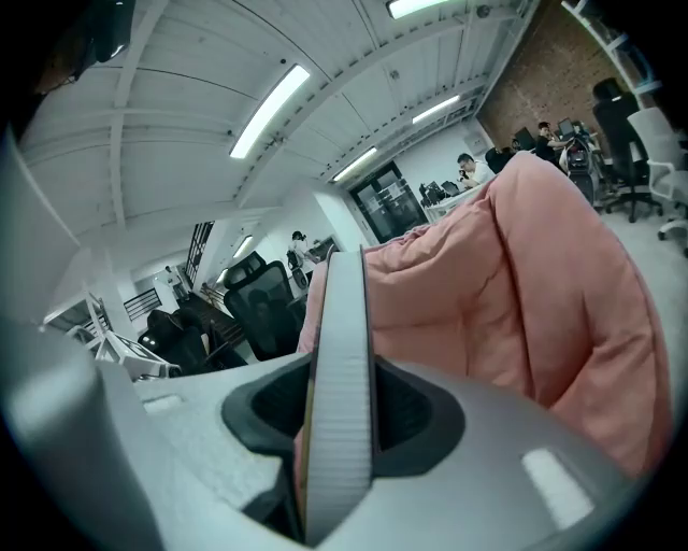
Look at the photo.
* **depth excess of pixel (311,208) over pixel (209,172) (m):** 1.81
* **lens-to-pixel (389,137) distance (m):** 3.36
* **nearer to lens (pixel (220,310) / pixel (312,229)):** pixel (312,229)
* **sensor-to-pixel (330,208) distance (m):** 3.71
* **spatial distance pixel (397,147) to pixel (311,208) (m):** 3.17
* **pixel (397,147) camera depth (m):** 3.87
